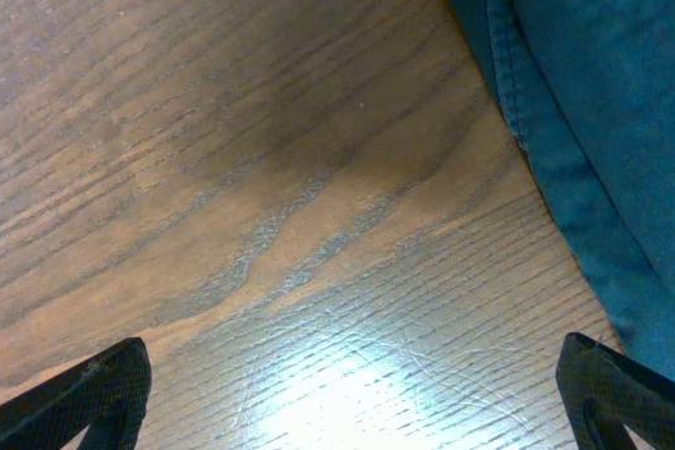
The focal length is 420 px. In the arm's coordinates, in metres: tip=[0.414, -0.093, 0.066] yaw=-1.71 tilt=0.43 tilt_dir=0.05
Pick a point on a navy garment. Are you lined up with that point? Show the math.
Navy garment: at (623, 70)
Going straight down, the gripper lands at: (367, 301)
Offset right in the image ≈ 0.095 m
Offset up in the image ≈ 0.090 m
Image right, in the arm's axes = (cos(yaw), sin(yaw)) = (cos(-1.71), sin(-1.71)) = (-0.139, -0.990)
Image up, in the arm's axes = (-sin(yaw), cos(yaw)) = (0.990, -0.139)
Move = offset right × image right + offset up × image up = 0.095 × (-0.139, -0.990) + 0.090 × (0.990, -0.139) = (0.076, -0.107) m
New position = tip + move = (0.414, -0.093) + (0.076, -0.107) = (0.490, -0.200) m
Distance to move = √(0.076² + (-0.107)²) = 0.131 m
Lined up (within 0.02 m)? 0.131 ≥ 0.02, so no
